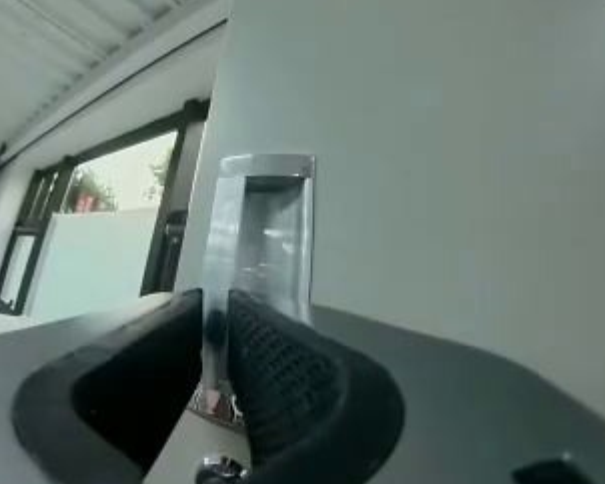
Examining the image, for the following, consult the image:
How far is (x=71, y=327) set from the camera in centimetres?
7.3

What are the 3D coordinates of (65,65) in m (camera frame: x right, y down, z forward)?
(-1.570, -1.128, 1.381)

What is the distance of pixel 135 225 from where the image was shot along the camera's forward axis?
4.900ft

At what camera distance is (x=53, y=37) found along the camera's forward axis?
1.13 metres

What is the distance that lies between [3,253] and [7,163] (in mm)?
1287

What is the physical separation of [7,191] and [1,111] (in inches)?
35.84

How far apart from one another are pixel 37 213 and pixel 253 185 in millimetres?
3358

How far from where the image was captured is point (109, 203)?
67.88 inches

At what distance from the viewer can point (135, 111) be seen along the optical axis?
4.955 ft

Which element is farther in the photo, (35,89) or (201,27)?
(35,89)

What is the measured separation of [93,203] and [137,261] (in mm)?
835

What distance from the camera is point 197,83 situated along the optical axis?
128.4 centimetres

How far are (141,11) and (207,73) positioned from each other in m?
0.52

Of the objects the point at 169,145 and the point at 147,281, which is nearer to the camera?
the point at 147,281

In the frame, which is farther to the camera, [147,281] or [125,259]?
[125,259]

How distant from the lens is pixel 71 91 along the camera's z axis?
5.145 feet

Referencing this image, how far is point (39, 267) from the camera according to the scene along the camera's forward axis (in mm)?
1940

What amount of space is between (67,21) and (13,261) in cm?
257.9

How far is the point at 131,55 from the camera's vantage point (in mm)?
1168

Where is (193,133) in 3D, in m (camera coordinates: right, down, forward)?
(-0.534, -0.532, 1.373)

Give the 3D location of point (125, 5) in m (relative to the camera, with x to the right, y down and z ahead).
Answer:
(-0.846, -1.161, 1.022)
